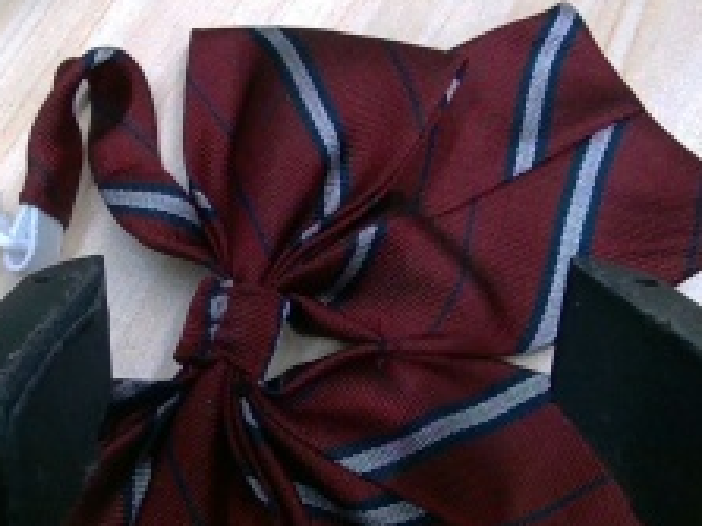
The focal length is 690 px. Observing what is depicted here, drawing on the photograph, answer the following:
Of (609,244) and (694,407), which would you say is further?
(609,244)

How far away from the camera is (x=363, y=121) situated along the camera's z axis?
125 mm

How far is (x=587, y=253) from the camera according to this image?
13.0 centimetres

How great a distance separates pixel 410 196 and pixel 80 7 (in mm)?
89

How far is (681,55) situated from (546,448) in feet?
0.286

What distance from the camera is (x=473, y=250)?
12.7 centimetres

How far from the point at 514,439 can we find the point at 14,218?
106 millimetres

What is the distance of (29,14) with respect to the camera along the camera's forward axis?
150 millimetres

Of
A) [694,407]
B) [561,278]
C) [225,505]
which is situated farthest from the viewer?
[561,278]

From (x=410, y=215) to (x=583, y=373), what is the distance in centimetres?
4.5

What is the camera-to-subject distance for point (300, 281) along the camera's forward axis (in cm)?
11.8

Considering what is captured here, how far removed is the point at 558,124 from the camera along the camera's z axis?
0.454ft

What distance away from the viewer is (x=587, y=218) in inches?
5.19

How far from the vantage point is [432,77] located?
5.01 inches

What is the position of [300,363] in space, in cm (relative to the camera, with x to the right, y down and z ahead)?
(-1.0, 1.8, 12.4)

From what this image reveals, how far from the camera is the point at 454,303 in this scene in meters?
0.122

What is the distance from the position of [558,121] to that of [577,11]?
0.030 metres

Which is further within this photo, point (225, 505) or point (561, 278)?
point (561, 278)

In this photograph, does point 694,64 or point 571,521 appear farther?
point 694,64

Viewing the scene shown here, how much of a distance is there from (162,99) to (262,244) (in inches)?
1.95

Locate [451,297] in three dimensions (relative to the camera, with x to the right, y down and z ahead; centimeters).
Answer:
(1.7, 0.6, 12.2)

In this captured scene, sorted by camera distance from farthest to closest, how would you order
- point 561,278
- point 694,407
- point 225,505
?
point 561,278
point 225,505
point 694,407

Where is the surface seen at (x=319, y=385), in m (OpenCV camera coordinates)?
(-0.006, 0.021, 0.118)
